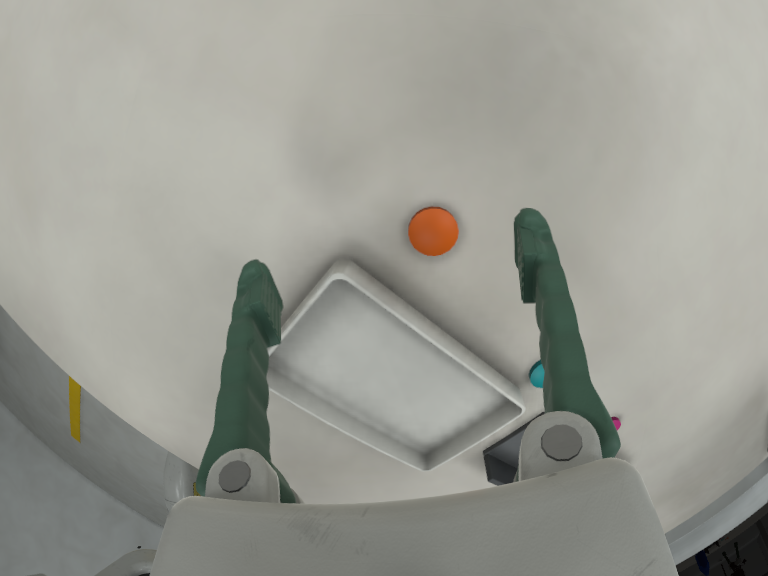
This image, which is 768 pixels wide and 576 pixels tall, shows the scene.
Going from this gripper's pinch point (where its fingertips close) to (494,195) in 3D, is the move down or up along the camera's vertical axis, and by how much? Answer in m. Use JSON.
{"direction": "up", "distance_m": 0.051}

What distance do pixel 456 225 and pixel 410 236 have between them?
1.32 inches

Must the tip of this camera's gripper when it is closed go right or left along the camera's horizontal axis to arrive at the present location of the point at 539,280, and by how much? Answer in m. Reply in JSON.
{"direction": "right", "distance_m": 0.053}

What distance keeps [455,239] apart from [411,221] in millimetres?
34

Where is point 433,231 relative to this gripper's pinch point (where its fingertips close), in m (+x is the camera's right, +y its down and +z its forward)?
(0.030, -0.025, 0.062)

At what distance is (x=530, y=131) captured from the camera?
0.209 m

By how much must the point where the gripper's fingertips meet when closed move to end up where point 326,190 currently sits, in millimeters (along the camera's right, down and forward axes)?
(-44, -54, 61)

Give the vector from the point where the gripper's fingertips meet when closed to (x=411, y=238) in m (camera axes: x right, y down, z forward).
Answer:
(0.016, -0.021, 0.069)

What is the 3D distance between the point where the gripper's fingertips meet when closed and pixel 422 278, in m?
0.095

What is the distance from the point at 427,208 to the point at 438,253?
0.034m

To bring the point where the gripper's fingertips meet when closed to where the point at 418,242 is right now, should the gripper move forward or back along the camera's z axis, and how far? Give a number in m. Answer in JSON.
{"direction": "forward", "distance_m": 0.068}

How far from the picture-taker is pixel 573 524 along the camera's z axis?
40mm

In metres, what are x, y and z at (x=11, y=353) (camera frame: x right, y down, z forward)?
(-3.179, 0.559, 1.710)

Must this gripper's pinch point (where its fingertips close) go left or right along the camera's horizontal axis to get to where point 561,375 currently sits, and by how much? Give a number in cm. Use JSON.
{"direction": "right", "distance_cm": 4.3}

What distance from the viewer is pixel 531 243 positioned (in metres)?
0.136

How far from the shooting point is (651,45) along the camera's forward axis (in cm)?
16.2

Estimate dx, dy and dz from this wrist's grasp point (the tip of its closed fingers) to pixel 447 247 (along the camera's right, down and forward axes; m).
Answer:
(0.042, -0.014, 0.070)

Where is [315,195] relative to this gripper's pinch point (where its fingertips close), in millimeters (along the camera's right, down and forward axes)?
(-53, -51, 63)

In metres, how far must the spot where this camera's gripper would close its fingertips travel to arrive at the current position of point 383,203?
0.078

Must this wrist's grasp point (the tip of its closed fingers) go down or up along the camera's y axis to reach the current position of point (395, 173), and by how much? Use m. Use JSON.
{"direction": "up", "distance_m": 0.064}
